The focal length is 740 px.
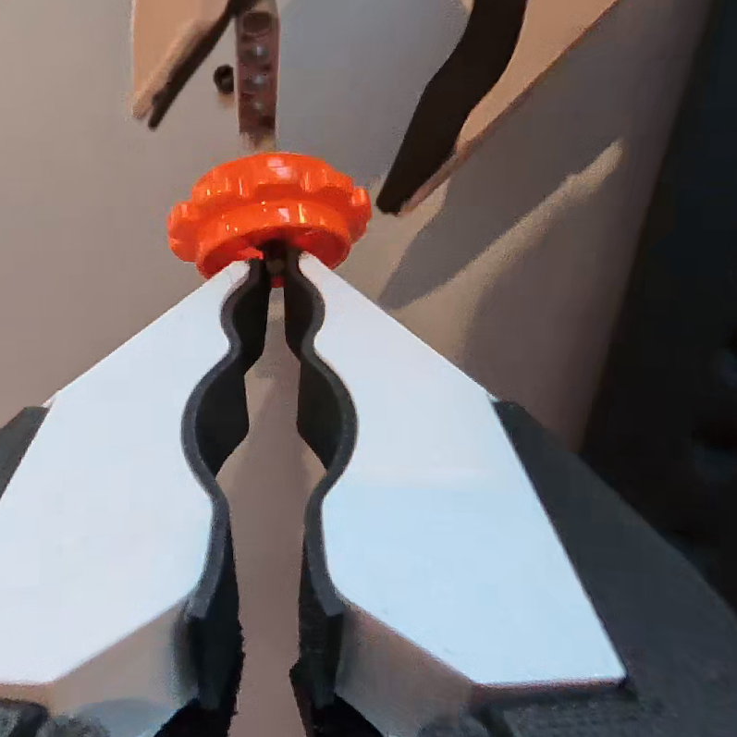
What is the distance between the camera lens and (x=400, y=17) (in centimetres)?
21.5

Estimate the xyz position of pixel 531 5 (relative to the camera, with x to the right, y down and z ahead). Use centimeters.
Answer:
(2.7, -6.2, 12.8)

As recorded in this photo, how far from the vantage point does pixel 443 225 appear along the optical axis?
0.686 feet

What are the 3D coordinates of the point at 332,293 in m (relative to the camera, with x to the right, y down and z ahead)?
(-0.006, -0.013, 0.119)

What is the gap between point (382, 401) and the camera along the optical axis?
0.097m

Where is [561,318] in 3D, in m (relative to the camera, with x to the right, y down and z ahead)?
(0.050, -0.014, 0.203)

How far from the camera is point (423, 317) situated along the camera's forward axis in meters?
0.209

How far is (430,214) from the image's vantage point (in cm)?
21.0

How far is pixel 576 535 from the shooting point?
82 millimetres

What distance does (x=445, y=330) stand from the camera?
20.8cm

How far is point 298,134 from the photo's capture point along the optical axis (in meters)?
0.219

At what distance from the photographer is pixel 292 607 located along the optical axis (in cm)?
21.3
